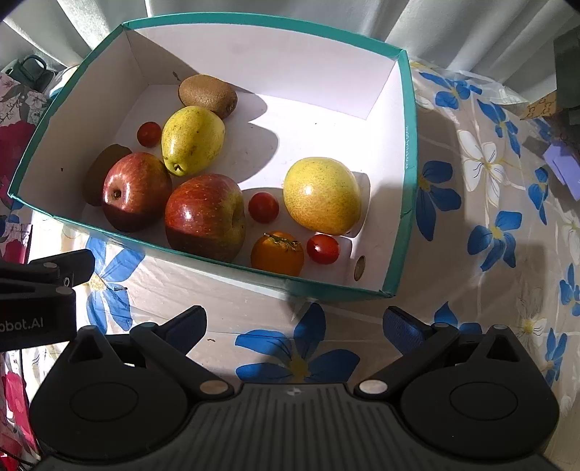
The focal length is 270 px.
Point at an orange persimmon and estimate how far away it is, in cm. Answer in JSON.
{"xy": [277, 254], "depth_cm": 19.8}
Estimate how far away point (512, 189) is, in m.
0.278
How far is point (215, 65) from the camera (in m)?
0.234
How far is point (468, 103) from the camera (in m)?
0.306
